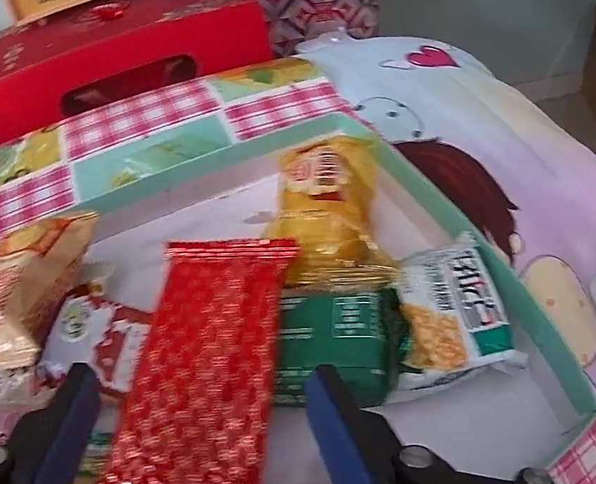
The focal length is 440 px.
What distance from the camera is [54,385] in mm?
154

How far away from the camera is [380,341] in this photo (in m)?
0.165

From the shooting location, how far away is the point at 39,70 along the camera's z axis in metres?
0.366

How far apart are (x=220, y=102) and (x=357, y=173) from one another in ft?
0.538

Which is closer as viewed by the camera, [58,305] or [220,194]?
[58,305]

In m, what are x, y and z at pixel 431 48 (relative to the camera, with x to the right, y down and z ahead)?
(0.148, -0.198, 0.411)

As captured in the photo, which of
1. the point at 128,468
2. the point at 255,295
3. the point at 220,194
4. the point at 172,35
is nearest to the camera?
the point at 128,468

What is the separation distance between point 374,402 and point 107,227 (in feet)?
0.601

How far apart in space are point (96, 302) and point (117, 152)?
6.34 inches

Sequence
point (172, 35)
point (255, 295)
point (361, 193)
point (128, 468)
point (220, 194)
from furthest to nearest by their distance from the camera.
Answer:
point (172, 35)
point (220, 194)
point (361, 193)
point (255, 295)
point (128, 468)

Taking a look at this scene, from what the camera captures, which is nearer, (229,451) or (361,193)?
(229,451)

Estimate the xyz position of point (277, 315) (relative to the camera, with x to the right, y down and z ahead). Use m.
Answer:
(-0.008, 0.029, 0.172)

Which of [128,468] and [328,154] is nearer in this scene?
[128,468]

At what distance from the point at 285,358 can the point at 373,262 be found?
0.192 feet

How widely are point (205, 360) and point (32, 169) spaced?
0.238 m

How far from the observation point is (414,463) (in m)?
0.075

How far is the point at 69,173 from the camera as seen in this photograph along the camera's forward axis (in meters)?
0.285

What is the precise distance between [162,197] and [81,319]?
0.356ft

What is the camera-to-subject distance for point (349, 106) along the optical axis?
1.103ft

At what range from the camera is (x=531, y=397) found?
17.7cm

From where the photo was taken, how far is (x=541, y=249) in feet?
0.766

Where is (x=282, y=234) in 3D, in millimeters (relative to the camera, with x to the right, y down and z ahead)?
(-7, -3, 195)

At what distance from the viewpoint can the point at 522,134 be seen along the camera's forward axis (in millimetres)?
311
